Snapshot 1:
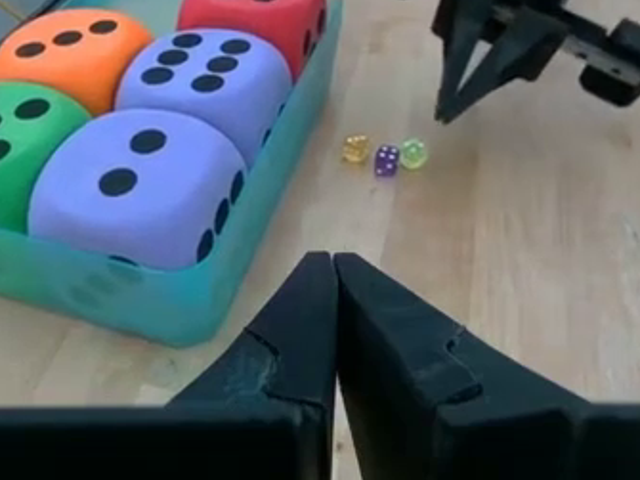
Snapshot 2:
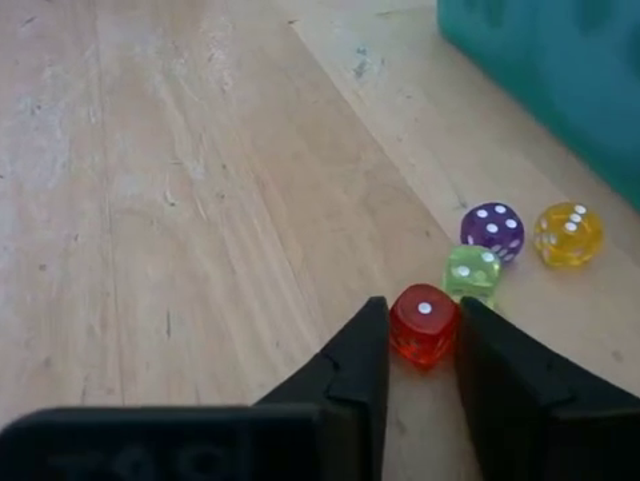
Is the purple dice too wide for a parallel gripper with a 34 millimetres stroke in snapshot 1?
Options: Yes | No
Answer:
Yes
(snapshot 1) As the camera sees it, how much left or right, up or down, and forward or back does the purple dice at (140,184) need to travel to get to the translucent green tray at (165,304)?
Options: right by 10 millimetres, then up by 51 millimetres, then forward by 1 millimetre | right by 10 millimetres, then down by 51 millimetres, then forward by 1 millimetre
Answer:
right by 10 millimetres, then down by 51 millimetres, then forward by 1 millimetre
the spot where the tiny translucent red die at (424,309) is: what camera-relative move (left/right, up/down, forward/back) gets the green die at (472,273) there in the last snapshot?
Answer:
left by 13 millimetres, then down by 7 millimetres, then back by 12 millimetres
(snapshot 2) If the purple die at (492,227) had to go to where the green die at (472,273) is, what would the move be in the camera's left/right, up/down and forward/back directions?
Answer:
left by 6 millimetres, then down by 12 millimetres, then back by 5 millimetres
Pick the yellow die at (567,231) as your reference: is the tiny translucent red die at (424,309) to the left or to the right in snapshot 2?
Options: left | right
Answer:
left
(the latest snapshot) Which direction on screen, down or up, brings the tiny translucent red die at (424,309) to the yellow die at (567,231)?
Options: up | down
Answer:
up
